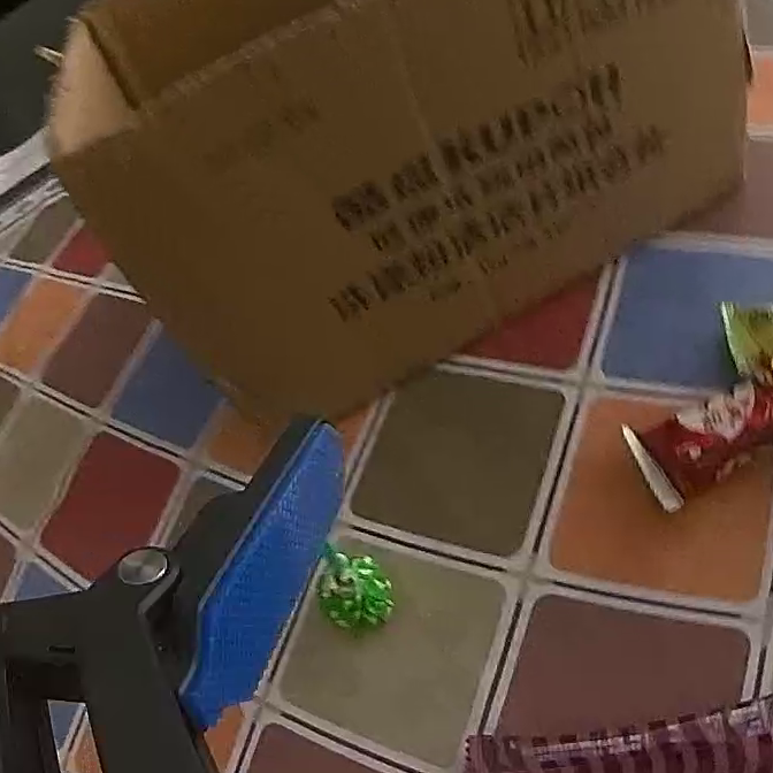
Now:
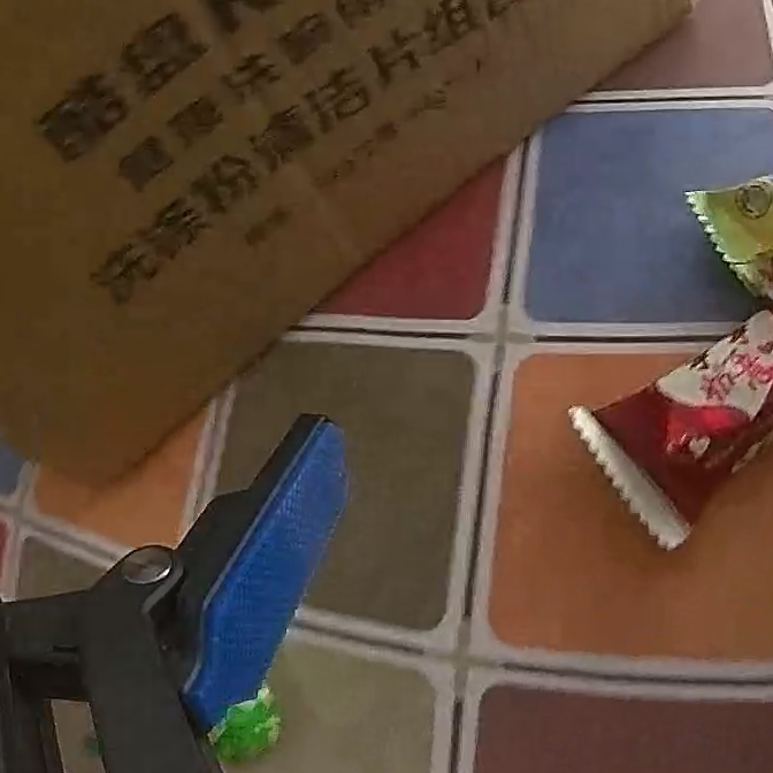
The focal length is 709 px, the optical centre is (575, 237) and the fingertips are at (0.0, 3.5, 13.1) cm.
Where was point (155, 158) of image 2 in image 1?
[394, 238]
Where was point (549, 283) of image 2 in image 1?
[619, 354]
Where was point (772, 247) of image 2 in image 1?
[764, 349]
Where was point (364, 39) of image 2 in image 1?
[527, 186]
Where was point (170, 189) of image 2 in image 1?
[398, 257]
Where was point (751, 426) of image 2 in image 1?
[729, 448]
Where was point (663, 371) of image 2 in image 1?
[681, 410]
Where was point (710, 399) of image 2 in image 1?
[706, 428]
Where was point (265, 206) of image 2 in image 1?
[449, 278]
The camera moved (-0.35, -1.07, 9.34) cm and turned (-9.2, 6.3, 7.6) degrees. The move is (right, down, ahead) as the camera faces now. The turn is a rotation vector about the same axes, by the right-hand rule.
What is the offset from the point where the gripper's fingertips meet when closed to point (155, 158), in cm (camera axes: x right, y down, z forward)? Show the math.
Same point in image 1: (394, 238)
Lens distortion: too large to triangulate
Depth ≈ 11.7 cm
Right of the camera ≈ -8.0 cm
Down from the camera ≈ -1.5 cm
From the fingertips = (right, down, depth) - fingertips = (-8.0, -1.5, 11.7) - (0.0, 3.5, 13.1) = (-8.0, -5.0, -1.4) cm
Between the fingers? no
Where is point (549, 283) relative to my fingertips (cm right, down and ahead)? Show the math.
Same point in image 1: (619, 354)
Lens distortion: small
Corrected for the turn = (619, 354) rotated by (9.2, -6.3, -7.6) degrees = (548, 238)
Parallax in y = 238 - 283 = -45 px
Pixels from centre = 238 - 237 = 1 px
Depth = (focal length * move down - pixels from centre * move ahead) / parallax = (709 * (-1.07) - 1 * 9.34) / (-45) = (-758.63 - 9.34) / (-45) = -767.97 / (-45) = 17.1 cm
Right of the camera = (x - centre x) * depth / focal length = (549 - 575) * 17.1 / 709 = -0.6 cm
Down from the camera = (y - centre y) * depth / focal length = (283 - 237) * 17.1 / 709 = 1.1 cm
From the fingertips = (right, down, depth) - fingertips = (-0.6, 1.1, 17.1) - (0.0, 3.5, 13.1) = (-0.6, -2.4, 4.0) cm
Between the fingers? no
